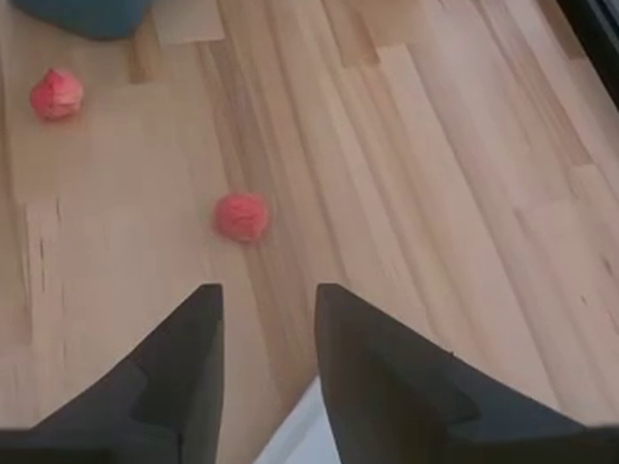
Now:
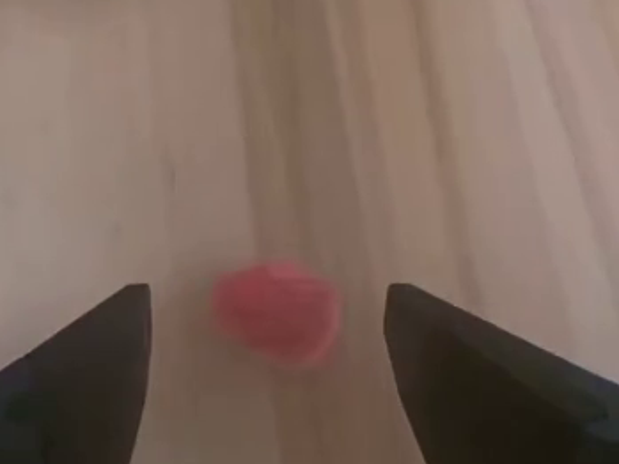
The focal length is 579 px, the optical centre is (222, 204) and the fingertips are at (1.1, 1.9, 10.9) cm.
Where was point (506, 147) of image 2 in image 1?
[336, 157]
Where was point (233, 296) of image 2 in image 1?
[221, 210]
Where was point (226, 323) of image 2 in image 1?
[219, 224]
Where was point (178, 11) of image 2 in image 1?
[186, 102]
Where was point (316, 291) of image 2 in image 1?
[257, 203]
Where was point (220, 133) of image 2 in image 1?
[210, 151]
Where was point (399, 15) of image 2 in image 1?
[284, 102]
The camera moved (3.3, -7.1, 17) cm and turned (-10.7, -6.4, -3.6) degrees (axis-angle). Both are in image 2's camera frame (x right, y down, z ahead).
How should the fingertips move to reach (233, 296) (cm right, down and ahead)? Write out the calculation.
Same point in image 1: (221, 210)
Lens distortion: small
With the camera's turn undone = (221, 210) rotated by (10.7, 6.4, 3.6) degrees = (290, 102)
Shift in y = 102 - 296 = -194 px
Pixels from centre = 102 - 204 = -102 px
Depth = (focal length * move down - pixels from centre * move ahead) / shift = (579 * (-7.1) - (-102) * 17) / (-194) = (-4110.9 - (-1734)) / (-194) = -2376.9 / (-194) = 12.3 cm
Right of the camera = (x - centre x) * depth / focal length = (233 - 222) * 12.3 / 579 = 0.2 cm
Down from the camera = (y - centre y) * depth / focal length = (296 - 204) * 12.3 / 579 = 2.0 cm
Offset = (right, down, depth) - fingertips = (0.2, 2.0, 12.3) - (1.1, 1.9, 10.9) = (-0.9, 0.1, 1.4) cm
Between the fingers? maybe
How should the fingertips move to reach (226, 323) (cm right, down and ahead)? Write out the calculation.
Same point in image 1: (219, 224)
Lens distortion: small
With the camera's turn undone = (219, 224) rotated by (10.7, 6.4, 3.6) degrees = (287, 117)
Shift in y = 117 - 323 = -206 px
Pixels from centre = 117 - 204 = -87 px
Depth = (focal length * move down - pixels from centre * move ahead) / shift = (579 * (-7.1) - (-87) * 17) / (-206) = (-4110.9 - (-1479)) / (-206) = -2631.9 / (-206) = 12.8 cm
Right of the camera = (x - centre x) * depth / focal length = (226 - 222) * 12.8 / 579 = 0.1 cm
Down from the camera = (y - centre y) * depth / focal length = (323 - 204) * 12.8 / 579 = 2.6 cm
Offset = (right, down, depth) - fingertips = (0.1, 2.6, 12.8) - (1.1, 1.9, 10.9) = (-1.0, 0.7, 1.9) cm
Between the fingers? maybe
